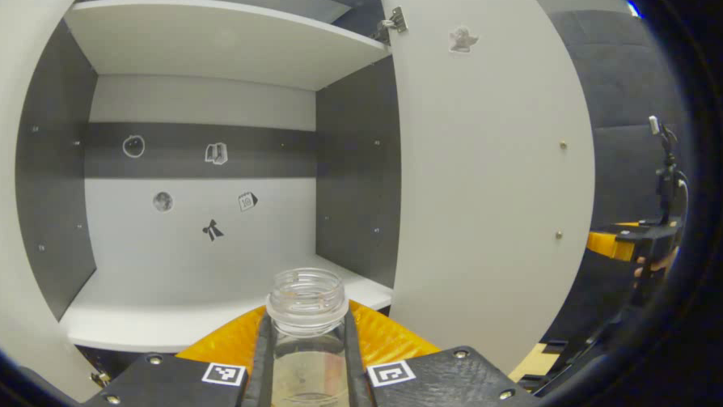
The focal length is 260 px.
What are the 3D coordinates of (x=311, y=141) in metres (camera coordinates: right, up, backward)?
(-0.115, 0.166, -0.582)

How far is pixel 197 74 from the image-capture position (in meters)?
0.378

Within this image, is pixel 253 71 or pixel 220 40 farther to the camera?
pixel 253 71

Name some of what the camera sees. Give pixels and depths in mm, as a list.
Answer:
- cabinet (196, 201): 436 mm

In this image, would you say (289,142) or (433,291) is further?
(289,142)

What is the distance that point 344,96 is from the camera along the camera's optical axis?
1.619 feet

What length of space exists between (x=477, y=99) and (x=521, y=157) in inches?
3.88

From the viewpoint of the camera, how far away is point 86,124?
0.810ft

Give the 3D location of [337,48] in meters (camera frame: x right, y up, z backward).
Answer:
(-0.026, 0.289, -0.356)

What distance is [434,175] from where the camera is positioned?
1.142 ft

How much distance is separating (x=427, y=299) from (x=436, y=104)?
31.9 centimetres

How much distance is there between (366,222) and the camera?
476 mm

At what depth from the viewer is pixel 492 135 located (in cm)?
27.6

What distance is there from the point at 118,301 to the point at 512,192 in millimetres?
565

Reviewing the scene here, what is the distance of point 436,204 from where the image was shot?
1.149ft

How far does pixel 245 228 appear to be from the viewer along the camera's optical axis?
50.7 cm

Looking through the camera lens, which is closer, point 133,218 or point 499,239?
point 499,239

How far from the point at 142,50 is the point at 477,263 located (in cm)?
61.9
